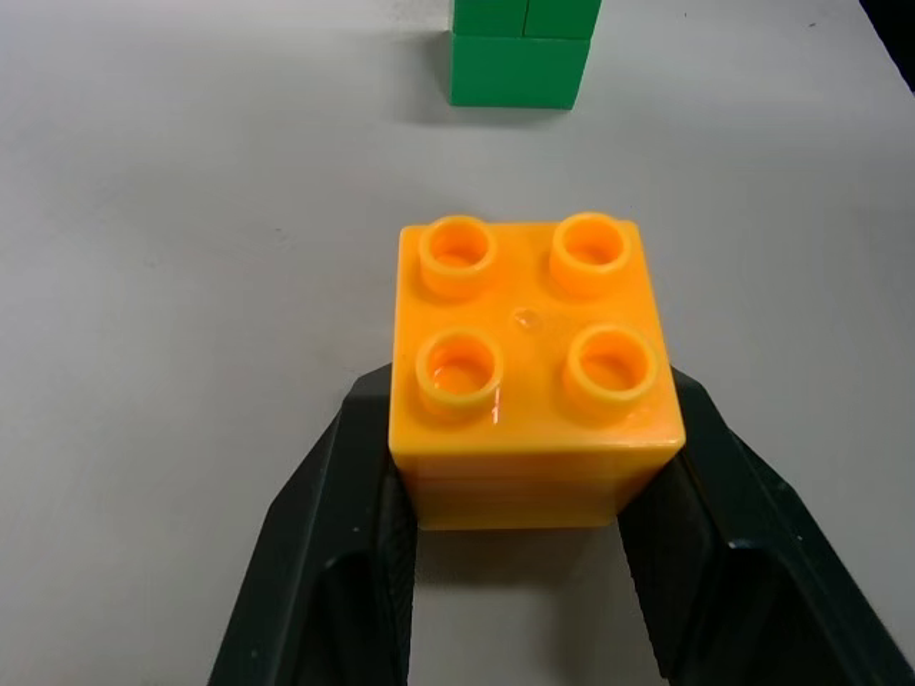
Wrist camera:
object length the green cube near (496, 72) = 32 mm.
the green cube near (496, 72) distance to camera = 138 mm.
